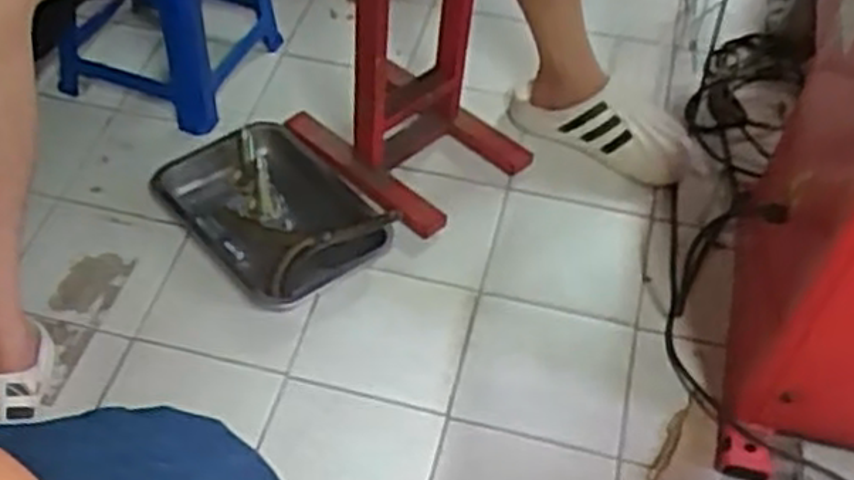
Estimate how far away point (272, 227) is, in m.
1.273
